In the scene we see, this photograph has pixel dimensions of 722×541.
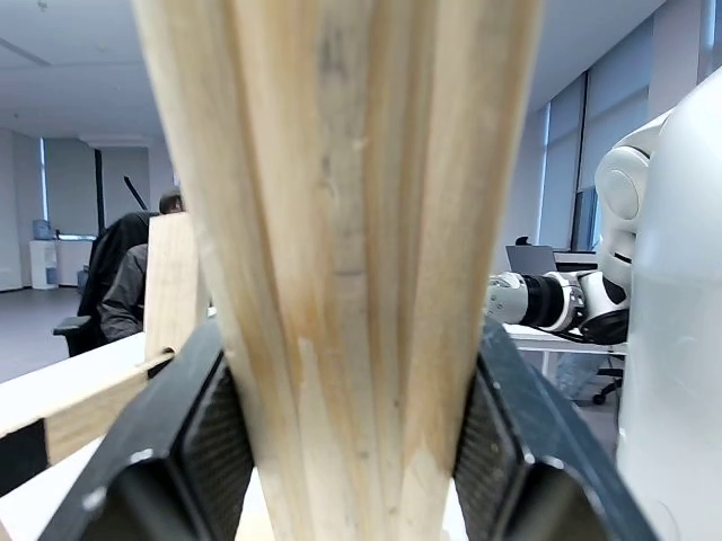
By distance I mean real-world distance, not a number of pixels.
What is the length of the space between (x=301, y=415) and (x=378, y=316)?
0.083 feet

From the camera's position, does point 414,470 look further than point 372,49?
Yes

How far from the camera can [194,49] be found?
0.150 ft

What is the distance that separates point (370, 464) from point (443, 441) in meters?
0.018

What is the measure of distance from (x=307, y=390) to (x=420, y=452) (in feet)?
0.088

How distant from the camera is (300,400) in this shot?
0.064 meters

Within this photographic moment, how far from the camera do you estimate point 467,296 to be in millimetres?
57

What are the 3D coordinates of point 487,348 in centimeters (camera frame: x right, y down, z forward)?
(2.4, 1.1, 6.4)

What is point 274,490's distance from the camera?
0.248 ft

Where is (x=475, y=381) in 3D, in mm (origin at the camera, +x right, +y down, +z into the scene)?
(21, 17, 61)

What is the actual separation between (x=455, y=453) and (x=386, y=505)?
2.3 cm

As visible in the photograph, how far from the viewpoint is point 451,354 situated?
6.1 cm

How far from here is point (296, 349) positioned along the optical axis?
60 millimetres

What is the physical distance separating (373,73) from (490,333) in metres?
0.050

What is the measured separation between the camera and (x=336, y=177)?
0.055m

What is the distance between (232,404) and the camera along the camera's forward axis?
0.064 m

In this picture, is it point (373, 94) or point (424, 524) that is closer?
point (373, 94)

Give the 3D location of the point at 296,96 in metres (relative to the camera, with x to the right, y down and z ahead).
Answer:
(-0.009, -0.028, 0.051)

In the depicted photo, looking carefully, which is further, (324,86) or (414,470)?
(414,470)

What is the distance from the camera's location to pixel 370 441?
0.076 metres

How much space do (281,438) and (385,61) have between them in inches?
2.69
